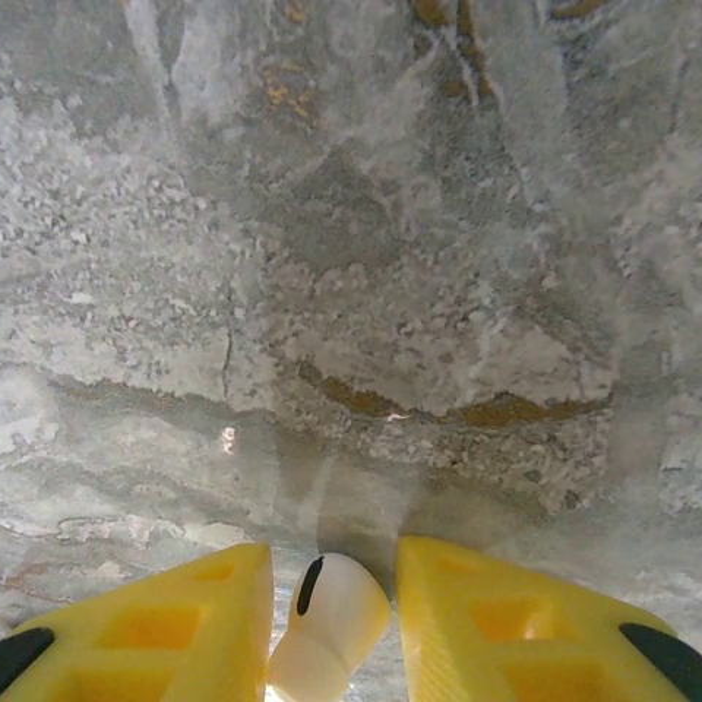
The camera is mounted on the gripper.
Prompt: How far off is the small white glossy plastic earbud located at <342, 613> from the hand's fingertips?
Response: 0.008 m

